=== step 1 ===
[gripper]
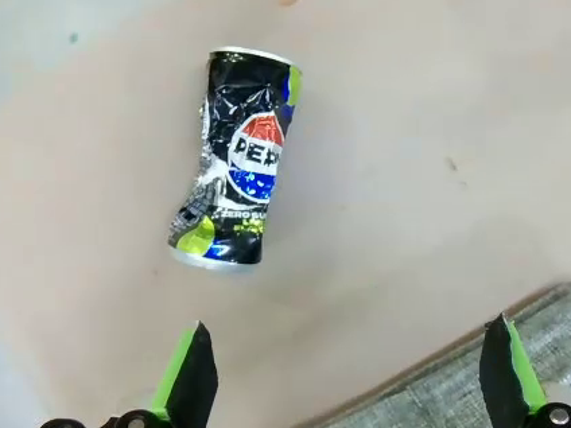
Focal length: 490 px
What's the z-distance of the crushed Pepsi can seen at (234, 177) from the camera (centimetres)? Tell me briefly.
Close to 24.7 cm.

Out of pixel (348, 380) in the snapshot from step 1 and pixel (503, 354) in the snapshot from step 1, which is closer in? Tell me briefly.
Should be pixel (503, 354) in the snapshot from step 1.

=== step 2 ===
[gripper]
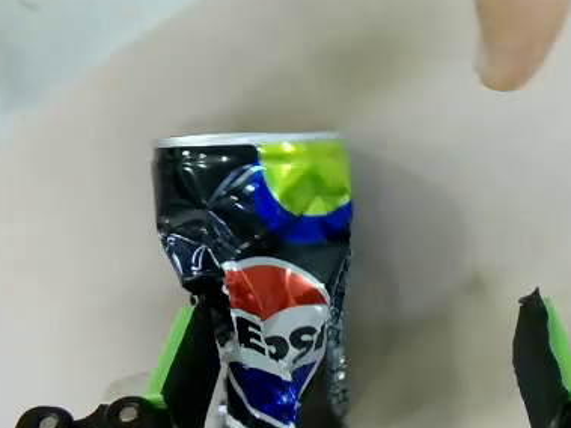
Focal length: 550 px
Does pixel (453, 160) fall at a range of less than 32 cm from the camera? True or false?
True

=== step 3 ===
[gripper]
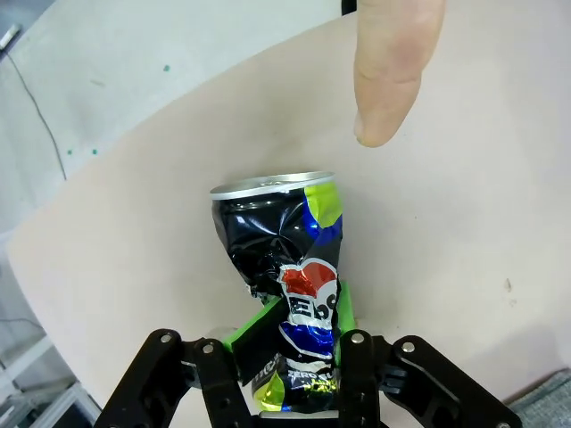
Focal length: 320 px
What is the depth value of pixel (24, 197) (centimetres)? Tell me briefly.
Close to 115.4 cm.

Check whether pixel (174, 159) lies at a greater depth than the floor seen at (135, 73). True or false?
False

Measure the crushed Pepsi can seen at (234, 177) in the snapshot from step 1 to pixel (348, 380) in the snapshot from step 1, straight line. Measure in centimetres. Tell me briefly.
About 15.1 cm apart.

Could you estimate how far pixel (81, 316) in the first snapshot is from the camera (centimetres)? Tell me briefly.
Roughly 29.4 cm from the viewpoint.

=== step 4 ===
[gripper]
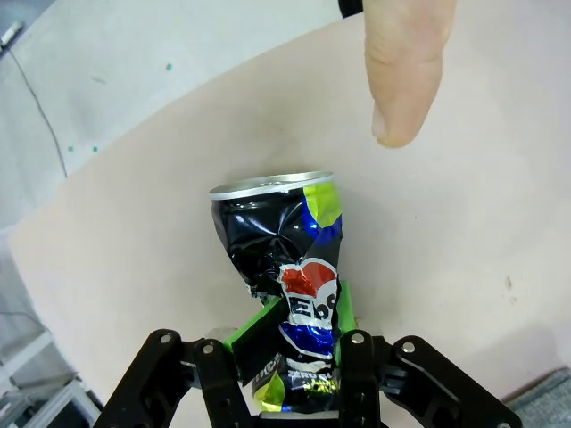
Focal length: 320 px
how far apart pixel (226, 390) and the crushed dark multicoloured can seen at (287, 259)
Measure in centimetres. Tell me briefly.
Roughly 5.1 cm in a straight line.

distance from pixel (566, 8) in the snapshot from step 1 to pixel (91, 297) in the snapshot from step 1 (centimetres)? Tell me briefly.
roughly 37.3 cm

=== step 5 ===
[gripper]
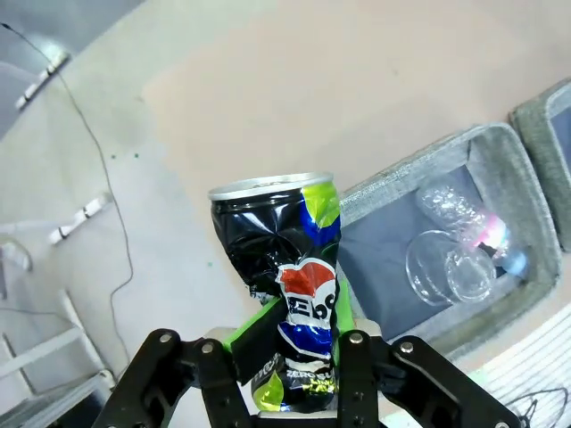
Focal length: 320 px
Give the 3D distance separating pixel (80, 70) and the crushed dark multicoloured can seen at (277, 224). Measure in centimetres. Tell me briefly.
It comes to 190.6 cm.

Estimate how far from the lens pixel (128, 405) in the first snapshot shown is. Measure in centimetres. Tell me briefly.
Its depth is about 30.0 cm.

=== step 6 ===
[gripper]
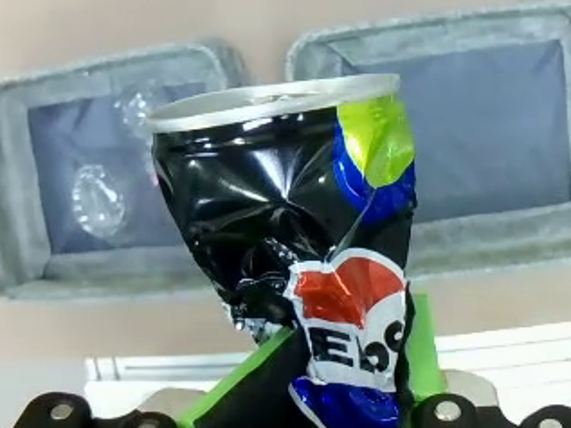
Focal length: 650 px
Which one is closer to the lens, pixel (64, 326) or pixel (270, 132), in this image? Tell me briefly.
Pixel (270, 132) is closest.

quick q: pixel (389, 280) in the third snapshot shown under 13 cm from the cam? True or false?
False

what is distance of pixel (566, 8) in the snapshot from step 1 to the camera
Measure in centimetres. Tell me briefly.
Around 27.8 cm.

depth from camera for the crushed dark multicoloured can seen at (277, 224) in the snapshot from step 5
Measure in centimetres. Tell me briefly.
Maybe 11.1 cm.

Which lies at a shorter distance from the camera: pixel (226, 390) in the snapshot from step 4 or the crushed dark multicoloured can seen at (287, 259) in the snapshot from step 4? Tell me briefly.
Pixel (226, 390) in the snapshot from step 4.

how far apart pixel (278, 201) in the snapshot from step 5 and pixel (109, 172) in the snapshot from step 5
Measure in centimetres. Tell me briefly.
Around 155.3 cm, point to point.

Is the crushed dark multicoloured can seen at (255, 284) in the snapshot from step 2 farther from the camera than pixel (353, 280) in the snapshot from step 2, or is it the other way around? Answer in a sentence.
The farther one is pixel (353, 280) in the snapshot from step 2.

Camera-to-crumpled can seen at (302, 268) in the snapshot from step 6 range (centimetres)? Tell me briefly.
I'd say 11.4 cm.

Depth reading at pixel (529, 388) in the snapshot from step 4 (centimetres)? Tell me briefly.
About 17.5 cm.

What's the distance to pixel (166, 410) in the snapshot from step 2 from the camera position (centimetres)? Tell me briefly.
That's 10.6 cm.

